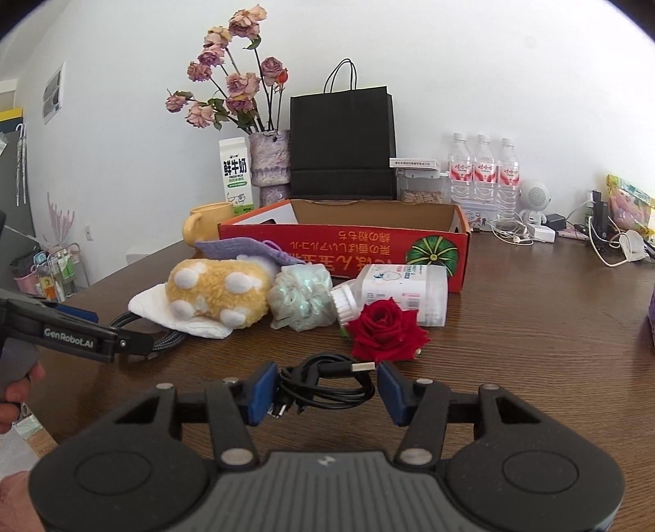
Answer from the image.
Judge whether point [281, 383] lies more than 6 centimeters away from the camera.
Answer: Yes
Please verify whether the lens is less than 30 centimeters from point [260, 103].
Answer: No
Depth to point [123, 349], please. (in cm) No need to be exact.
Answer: 18
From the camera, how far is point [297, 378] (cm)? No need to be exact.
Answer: 13
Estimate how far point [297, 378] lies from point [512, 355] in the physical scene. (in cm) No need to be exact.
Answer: 19
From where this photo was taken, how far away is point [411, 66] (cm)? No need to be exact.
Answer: 60
